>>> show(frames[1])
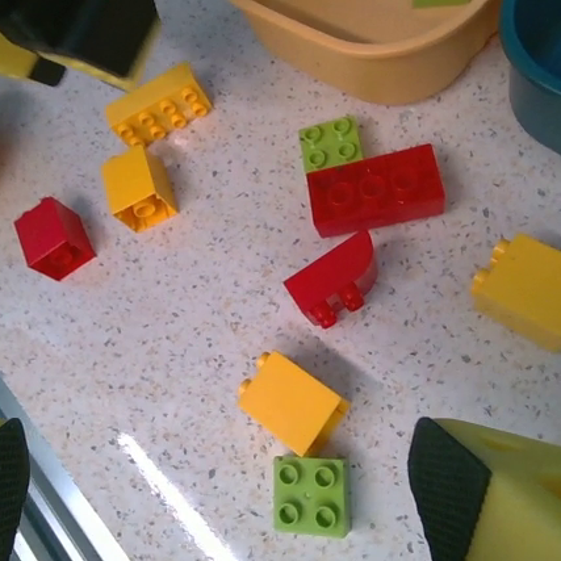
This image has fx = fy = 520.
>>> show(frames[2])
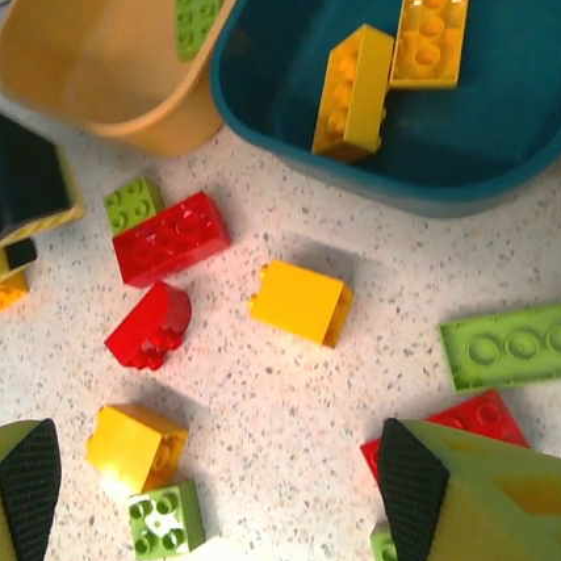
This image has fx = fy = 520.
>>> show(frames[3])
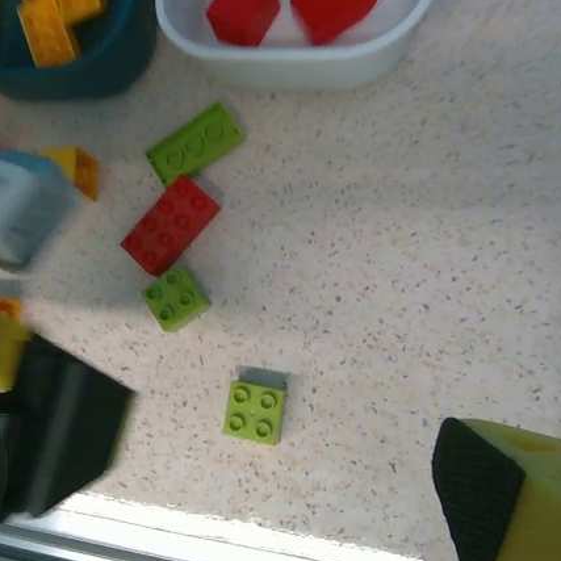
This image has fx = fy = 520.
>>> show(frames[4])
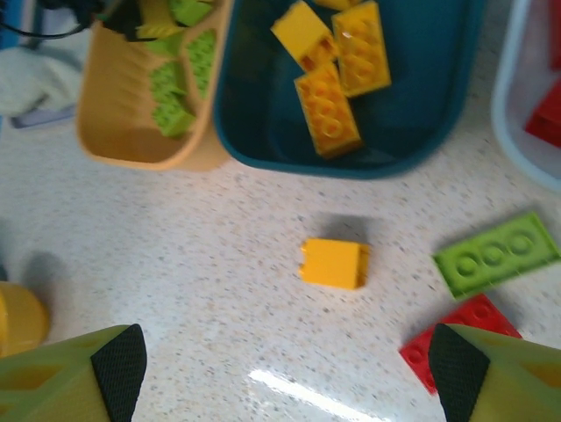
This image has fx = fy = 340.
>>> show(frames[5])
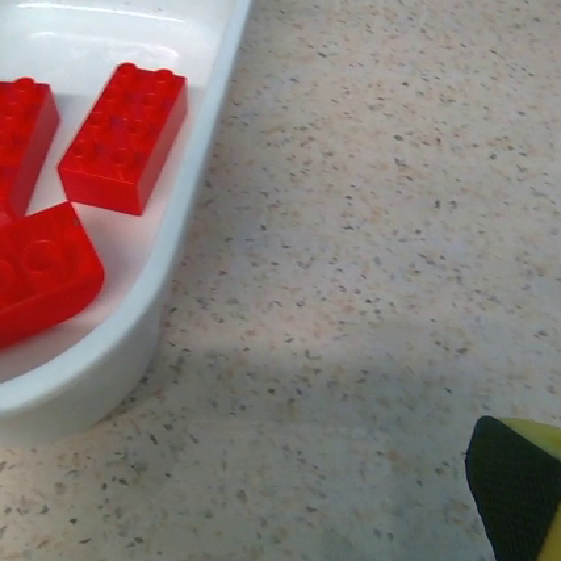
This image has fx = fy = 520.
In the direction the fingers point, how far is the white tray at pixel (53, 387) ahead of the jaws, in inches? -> 0.2 in
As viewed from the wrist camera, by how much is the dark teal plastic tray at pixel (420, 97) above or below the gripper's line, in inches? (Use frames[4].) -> up: 1.5 in
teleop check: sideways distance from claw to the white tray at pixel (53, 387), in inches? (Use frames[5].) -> left: 1.2 in
